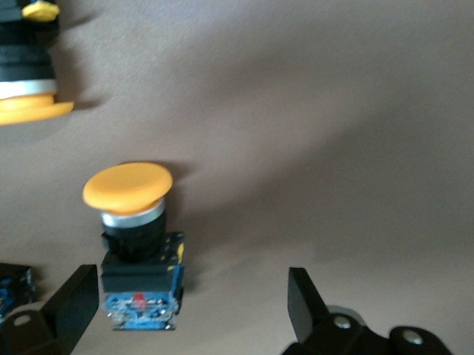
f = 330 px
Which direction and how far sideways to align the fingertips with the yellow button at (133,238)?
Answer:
0.027 metres left
